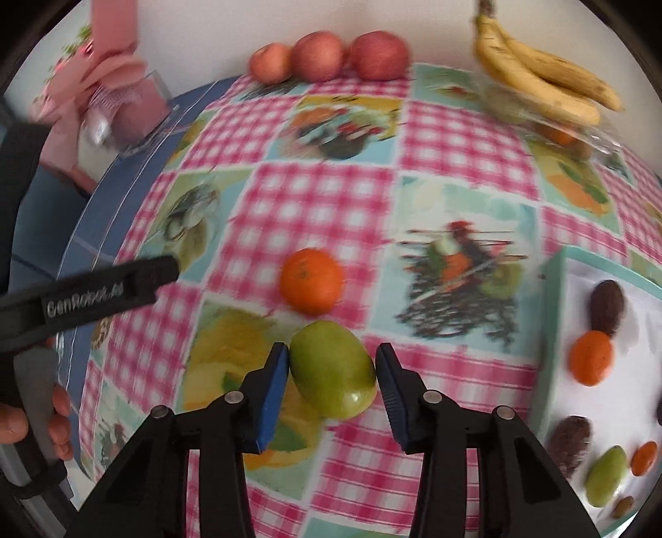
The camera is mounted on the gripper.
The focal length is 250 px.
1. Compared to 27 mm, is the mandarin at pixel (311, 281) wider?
Yep.
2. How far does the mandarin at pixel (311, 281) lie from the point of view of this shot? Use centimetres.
That's 13.6 cm.
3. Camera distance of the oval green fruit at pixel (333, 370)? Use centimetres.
That's 9.8 cm.
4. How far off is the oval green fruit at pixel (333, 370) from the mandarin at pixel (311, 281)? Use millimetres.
I'd say 53 mm.
